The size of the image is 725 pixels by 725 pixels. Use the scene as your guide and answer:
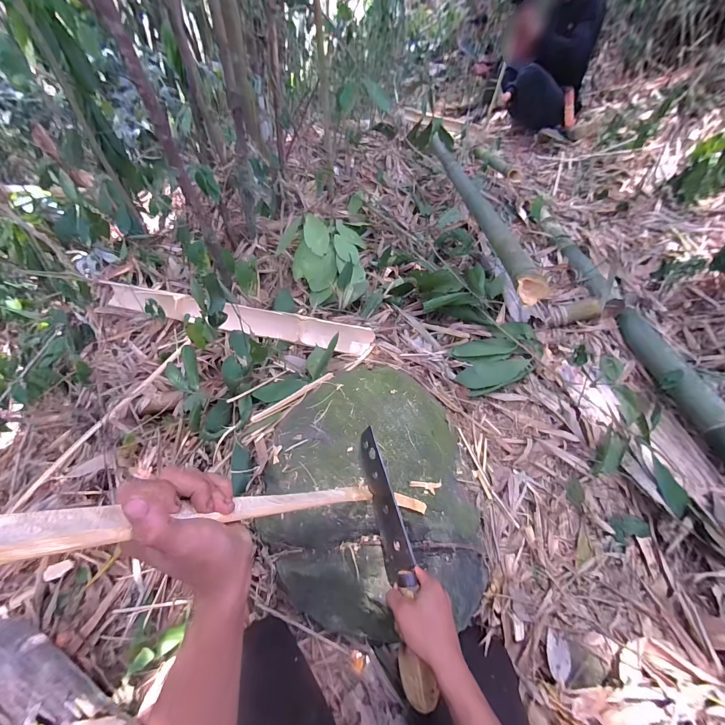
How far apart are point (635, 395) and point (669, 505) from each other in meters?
0.272

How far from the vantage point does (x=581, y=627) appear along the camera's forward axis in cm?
61.0

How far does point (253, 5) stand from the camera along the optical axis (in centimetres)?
94.7

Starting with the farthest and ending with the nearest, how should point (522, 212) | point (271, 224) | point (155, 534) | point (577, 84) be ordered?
1. point (577, 84)
2. point (522, 212)
3. point (271, 224)
4. point (155, 534)

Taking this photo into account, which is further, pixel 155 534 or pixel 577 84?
pixel 577 84

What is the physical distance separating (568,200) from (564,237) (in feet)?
1.710

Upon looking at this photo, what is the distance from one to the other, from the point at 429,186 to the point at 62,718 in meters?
1.978

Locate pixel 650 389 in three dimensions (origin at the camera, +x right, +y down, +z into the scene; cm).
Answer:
(77.0, 7.2, 87.7)

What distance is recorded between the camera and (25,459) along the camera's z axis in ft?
4.263

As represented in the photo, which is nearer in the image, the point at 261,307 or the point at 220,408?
the point at 220,408

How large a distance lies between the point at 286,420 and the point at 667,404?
0.982 m

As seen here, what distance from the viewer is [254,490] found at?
0.695 meters

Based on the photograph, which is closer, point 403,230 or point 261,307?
point 261,307

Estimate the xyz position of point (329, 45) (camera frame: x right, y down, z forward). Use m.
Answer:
(-0.112, -1.066, 1.103)

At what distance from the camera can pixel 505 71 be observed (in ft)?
6.623

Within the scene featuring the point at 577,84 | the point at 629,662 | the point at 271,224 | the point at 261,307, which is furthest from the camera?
the point at 577,84

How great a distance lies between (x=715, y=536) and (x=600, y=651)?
1.077 feet

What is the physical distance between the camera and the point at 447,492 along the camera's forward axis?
2.009ft

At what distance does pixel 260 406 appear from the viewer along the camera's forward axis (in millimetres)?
814

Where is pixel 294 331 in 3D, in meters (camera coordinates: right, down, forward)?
(-0.207, -0.096, 1.000)

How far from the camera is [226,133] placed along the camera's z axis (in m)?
1.473

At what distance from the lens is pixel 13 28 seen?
1.045 meters

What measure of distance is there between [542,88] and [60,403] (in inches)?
118.06
